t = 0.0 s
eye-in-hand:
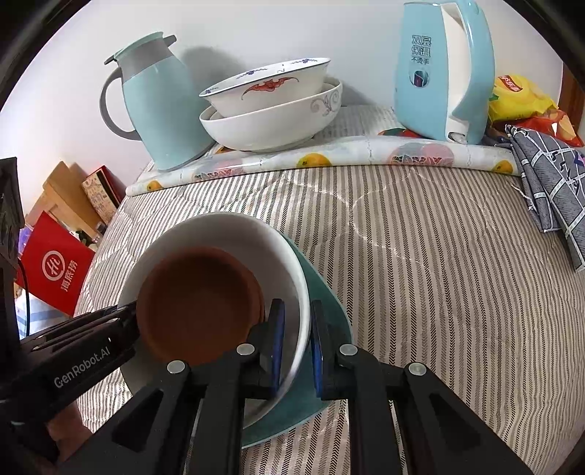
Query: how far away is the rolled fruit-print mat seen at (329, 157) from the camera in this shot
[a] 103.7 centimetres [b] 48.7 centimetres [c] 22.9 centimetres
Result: c
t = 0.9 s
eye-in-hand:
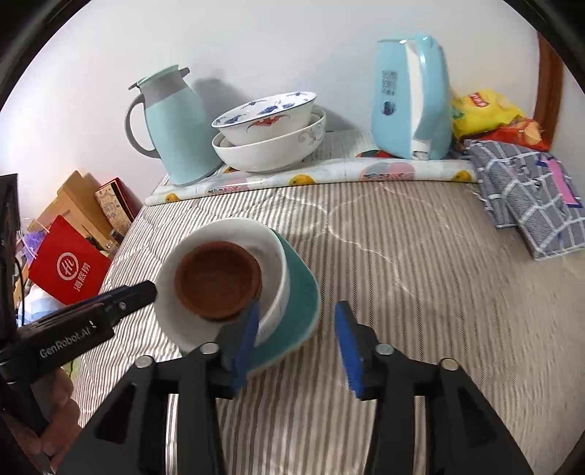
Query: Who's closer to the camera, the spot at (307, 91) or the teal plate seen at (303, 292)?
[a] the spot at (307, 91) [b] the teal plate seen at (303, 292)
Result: b
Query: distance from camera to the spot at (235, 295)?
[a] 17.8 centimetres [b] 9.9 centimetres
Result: a
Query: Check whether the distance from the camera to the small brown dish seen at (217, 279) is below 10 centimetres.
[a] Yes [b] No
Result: b
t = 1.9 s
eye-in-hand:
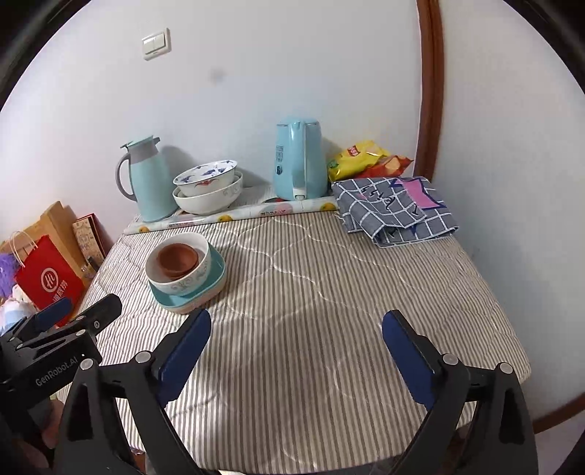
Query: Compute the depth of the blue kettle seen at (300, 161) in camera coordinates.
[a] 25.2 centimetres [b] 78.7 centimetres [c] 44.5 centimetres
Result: c
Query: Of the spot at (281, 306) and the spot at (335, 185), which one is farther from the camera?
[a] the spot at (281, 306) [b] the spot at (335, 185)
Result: b
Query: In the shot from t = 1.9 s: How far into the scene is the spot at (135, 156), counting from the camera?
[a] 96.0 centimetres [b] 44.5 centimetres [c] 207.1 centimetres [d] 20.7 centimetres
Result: b
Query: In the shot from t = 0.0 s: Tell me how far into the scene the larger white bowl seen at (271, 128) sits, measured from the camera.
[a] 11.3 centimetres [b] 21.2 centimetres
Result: b
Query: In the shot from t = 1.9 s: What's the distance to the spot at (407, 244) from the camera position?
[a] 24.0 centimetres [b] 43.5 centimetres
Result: b
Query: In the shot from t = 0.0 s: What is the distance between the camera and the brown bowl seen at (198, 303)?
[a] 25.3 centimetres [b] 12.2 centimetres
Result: b
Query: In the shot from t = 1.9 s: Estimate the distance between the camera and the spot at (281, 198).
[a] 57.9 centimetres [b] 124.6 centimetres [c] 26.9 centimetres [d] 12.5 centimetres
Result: a
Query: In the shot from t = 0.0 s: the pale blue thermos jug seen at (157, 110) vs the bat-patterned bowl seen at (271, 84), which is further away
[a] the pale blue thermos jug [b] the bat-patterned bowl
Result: a
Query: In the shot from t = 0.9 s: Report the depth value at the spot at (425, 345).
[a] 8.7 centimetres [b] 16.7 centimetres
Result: b
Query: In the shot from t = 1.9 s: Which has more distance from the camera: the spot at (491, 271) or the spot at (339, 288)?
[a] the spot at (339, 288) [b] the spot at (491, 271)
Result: b
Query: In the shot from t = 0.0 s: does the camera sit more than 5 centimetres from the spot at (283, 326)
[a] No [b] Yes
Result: b
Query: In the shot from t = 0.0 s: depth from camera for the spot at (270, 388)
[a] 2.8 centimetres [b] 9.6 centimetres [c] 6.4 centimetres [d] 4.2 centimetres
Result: c
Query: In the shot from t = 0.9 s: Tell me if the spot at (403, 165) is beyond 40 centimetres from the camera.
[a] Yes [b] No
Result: b
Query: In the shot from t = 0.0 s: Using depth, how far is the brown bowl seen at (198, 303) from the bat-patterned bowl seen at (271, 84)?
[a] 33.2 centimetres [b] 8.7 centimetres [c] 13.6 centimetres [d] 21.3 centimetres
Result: d
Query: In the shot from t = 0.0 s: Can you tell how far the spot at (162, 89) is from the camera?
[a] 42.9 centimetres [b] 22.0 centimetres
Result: b
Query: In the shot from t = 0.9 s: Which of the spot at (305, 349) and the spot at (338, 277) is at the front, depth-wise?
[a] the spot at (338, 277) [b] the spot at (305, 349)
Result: b
